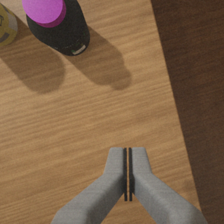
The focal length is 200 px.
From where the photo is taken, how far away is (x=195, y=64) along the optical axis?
3.550 feet

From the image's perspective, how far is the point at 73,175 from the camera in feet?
1.021

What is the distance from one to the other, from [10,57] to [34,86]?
0.161ft

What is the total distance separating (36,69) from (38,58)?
16 mm

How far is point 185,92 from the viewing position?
1106 mm

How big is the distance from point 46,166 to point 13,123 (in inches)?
3.11

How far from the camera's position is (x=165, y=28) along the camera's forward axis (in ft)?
3.437

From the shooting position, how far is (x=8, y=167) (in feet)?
1.004

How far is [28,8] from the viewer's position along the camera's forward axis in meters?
0.156

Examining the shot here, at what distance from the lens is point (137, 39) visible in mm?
281

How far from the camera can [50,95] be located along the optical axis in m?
0.290

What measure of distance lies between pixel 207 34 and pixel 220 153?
691 mm

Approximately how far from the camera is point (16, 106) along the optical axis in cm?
29.1

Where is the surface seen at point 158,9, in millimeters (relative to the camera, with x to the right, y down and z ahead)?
(245, -534, 1031)

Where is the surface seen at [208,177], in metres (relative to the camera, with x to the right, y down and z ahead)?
(0.594, 0.402, 1.196)

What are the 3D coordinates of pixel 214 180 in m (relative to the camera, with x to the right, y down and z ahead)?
(0.631, 0.418, 1.200)

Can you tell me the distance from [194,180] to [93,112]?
3.694 ft
